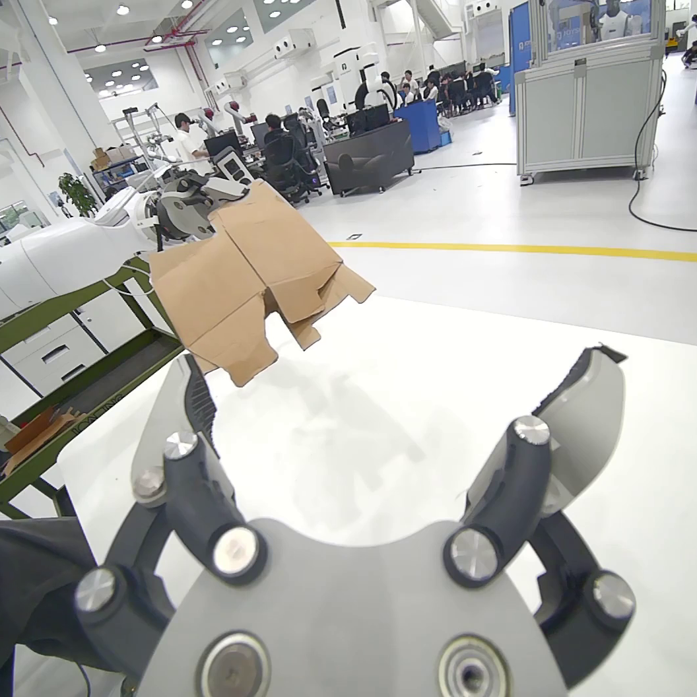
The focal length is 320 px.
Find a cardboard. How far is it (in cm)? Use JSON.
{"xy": [265, 262], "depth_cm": 29.7}
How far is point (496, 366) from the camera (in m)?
0.438
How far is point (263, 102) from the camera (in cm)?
633.5
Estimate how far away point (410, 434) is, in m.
0.397
